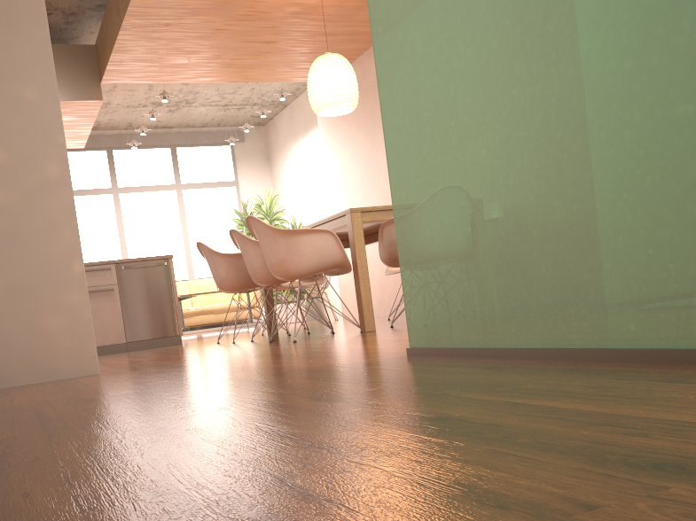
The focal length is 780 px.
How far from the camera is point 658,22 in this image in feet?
5.36

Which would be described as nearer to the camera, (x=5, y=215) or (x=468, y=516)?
(x=468, y=516)

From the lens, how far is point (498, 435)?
1.07 m

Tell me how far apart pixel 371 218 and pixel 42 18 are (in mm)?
2224

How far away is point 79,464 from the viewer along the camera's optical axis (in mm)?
1265

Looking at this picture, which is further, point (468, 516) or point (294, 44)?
point (294, 44)

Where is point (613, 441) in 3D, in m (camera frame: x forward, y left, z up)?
(0.94, -0.33, -0.22)

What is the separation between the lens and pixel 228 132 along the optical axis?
13.5 m

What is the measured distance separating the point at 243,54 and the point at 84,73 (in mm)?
1702

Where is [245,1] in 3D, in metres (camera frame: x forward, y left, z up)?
(6.79, 0.85, 2.13)

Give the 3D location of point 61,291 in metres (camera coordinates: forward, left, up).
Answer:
(4.05, 1.48, -0.16)

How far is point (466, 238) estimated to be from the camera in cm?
232

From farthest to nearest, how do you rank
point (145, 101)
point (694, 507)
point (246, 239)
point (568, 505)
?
1. point (145, 101)
2. point (246, 239)
3. point (568, 505)
4. point (694, 507)

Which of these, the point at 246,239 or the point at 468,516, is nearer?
the point at 468,516

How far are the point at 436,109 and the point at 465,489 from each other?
5.78 ft

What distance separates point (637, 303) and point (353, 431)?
2.64ft

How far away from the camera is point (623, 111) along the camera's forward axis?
1730 mm

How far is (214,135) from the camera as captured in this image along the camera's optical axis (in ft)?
43.9

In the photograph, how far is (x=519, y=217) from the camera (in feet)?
6.85

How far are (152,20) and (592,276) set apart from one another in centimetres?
593

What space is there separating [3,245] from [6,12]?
3.84 feet

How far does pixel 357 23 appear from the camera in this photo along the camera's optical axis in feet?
25.2

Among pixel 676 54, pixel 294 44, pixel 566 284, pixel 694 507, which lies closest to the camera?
pixel 694 507
